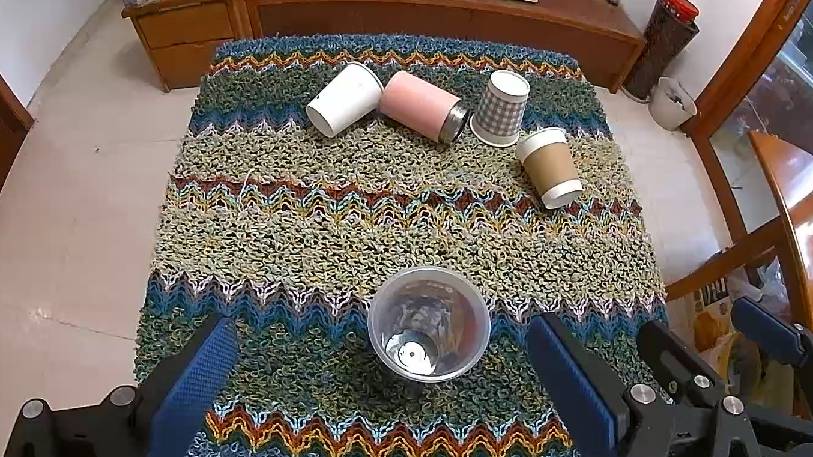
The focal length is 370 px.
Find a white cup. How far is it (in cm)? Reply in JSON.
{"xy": [344, 99], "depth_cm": 42.9}
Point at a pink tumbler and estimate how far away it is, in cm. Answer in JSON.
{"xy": [422, 107], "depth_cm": 43.0}
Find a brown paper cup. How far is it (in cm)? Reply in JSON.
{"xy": [549, 167], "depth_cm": 39.5}
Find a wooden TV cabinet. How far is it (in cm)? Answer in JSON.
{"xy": [437, 11], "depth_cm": 121.9}
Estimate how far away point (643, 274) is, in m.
0.39
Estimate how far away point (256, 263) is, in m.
0.39
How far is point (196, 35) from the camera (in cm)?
115.7
